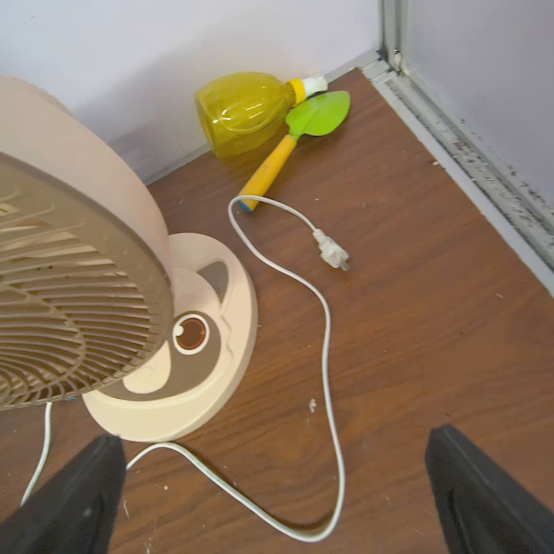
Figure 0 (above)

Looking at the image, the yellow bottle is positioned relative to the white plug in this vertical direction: up.
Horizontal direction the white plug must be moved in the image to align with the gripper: left.
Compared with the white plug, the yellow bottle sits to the left in the photo.
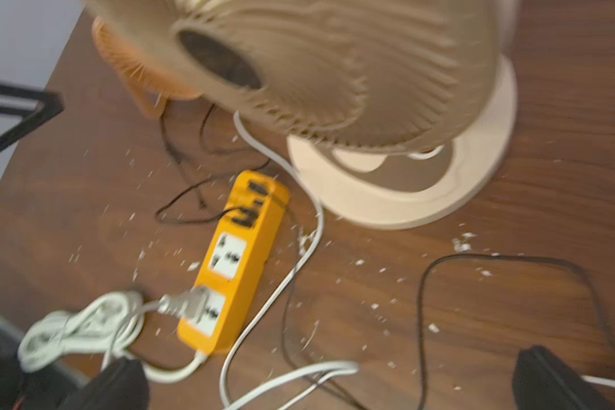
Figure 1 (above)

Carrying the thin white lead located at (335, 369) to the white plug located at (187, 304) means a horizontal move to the left in the frame.
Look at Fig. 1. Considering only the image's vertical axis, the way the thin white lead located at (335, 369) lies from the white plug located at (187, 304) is down.
